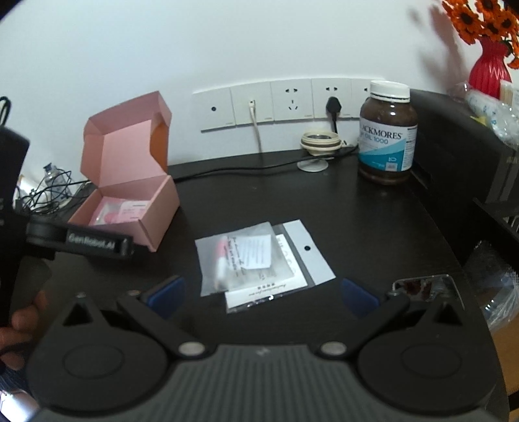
Does the packets located at column 256, row 260 measure less than 16 cm from side to side? Answer yes or no.
=> Yes.
What's the distance to the brown supplement bottle located at column 387, row 133 from the camera position (cm)?
=> Approx. 30.4 cm.
distance from camera to the packets located at column 256, row 260 (cm)?
=> Approx. 26.7 cm.
what's the real distance the brown supplement bottle located at column 387, row 133 to the packets located at column 256, row 260
Use cm.
=> Approx. 26.0 cm.
